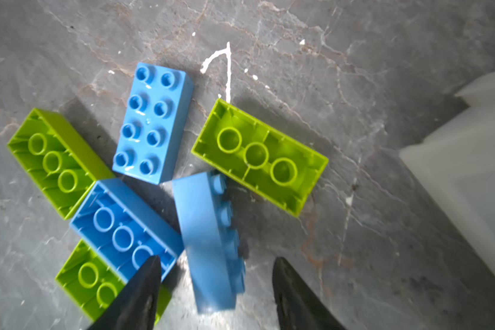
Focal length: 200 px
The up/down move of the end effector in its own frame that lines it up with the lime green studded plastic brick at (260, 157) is 0.036 m up.
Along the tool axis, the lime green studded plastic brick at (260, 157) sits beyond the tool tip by 0.033 m.
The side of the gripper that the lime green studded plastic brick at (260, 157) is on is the right.
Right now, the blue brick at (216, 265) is 0.004 m from the gripper tips.
